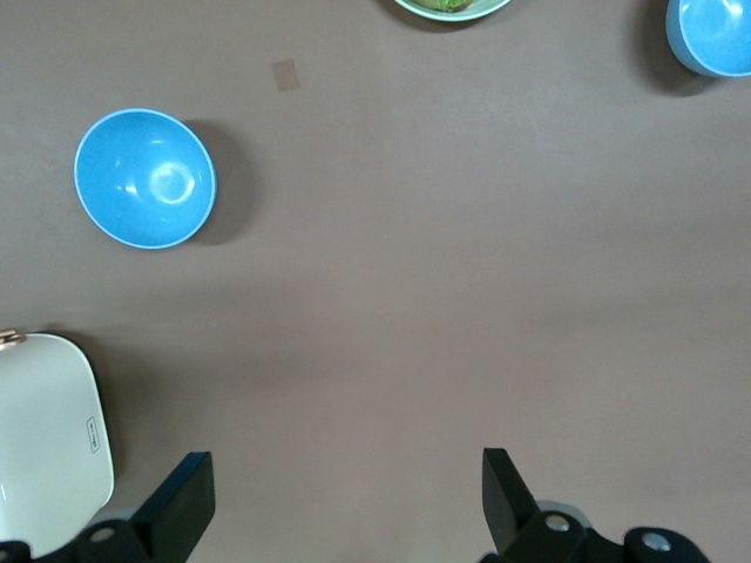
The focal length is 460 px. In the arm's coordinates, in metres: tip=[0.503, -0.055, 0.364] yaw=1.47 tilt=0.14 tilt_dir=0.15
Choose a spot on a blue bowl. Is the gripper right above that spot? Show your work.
Blue bowl: pixel (144, 175)
Going straight down, the gripper lands at: (358, 268)
Offset right in the picture ≈ -0.223 m
Offset up in the picture ≈ 0.110 m
Picture right, in the arm's axes = (cos(yaw), sin(yaw)) = (cos(1.47), sin(1.47)) = (0.101, 0.995)
Picture up, in the arm's axes = (-sin(yaw), cos(yaw)) = (-0.995, 0.101)
Move = offset right × picture right + offset up × picture up = -0.223 × (0.101, 0.995) + 0.110 × (-0.995, 0.101) = (-0.132, -0.211) m
New position = tip + move = (0.503, -0.055) + (-0.132, -0.211) = (0.371, -0.266) m
Distance to move = √((-0.132)² + (-0.211)²) = 0.249 m
Lined up (within 0.02 m)? 0.249 ≥ 0.02, so no
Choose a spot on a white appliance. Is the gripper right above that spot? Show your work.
White appliance: pixel (55, 456)
Going straight down, the gripper lands at: (358, 268)
Offset right in the picture ≈ -0.306 m
Offset up in the picture ≈ -0.163 m
Picture right, in the arm's axes = (cos(yaw), sin(yaw)) = (cos(1.47), sin(1.47)) = (0.101, 0.995)
Picture up, in the arm's axes = (-sin(yaw), cos(yaw)) = (-0.995, 0.101)
Move = offset right × picture right + offset up × picture up = -0.306 × (0.101, 0.995) + (-0.163) × (-0.995, 0.101) = (0.131, -0.321) m
New position = tip + move = (0.503, -0.055) + (0.131, -0.321) = (0.634, -0.376) m
Distance to move = √(0.131² + (-0.321)²) = 0.347 m
Lined up (within 0.02 m)? 0.347 ≥ 0.02, so no
